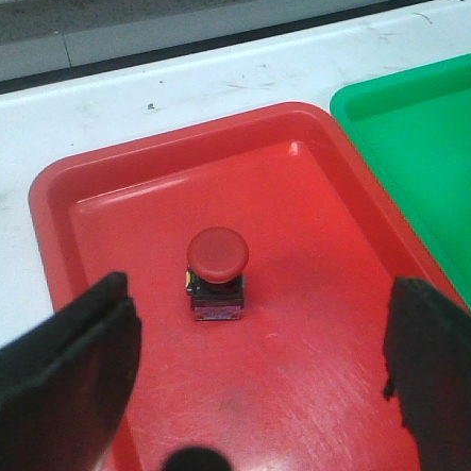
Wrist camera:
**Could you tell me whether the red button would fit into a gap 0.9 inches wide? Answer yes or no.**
no

